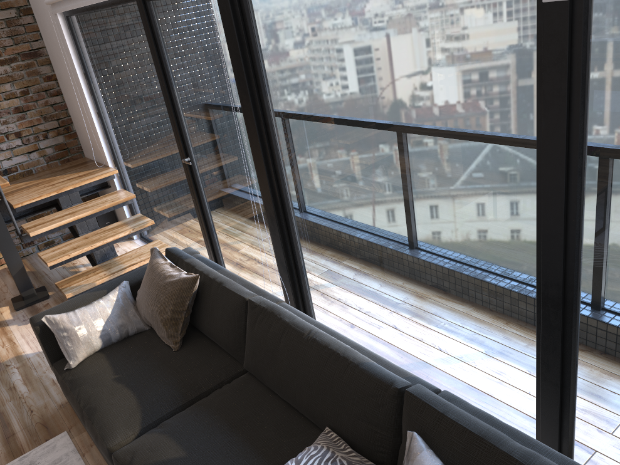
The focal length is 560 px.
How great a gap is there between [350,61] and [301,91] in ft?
1.26

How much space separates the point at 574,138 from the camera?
1.56 meters

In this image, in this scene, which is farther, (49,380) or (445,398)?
(49,380)

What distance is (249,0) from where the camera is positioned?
8.32 feet

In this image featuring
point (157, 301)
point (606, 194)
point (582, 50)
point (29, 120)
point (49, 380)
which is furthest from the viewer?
point (29, 120)

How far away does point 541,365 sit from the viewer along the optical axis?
6.40 ft

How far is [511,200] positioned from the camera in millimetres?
1827

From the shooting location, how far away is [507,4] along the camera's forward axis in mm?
1583

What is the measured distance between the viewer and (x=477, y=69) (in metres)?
1.74

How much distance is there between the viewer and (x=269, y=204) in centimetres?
302

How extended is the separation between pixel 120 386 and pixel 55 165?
11.4 ft

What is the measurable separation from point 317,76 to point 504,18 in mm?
925

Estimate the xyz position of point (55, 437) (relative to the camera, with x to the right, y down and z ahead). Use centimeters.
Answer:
(-135, 109, 294)

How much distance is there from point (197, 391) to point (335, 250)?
0.94 meters

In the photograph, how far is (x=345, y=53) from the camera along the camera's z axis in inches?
85.8

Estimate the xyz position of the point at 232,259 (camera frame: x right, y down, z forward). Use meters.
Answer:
(-0.53, 0.19, 3.85)

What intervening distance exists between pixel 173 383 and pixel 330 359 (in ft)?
2.94

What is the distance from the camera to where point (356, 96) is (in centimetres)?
222

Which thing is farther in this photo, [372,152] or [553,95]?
[372,152]

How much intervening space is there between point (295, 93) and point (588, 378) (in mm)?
1651

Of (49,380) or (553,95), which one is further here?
(49,380)

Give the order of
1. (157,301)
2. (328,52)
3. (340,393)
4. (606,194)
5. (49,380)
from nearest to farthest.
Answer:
(606,194) → (340,393) → (328,52) → (157,301) → (49,380)

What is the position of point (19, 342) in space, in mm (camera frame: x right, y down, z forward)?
(-2063, 780, 3932)
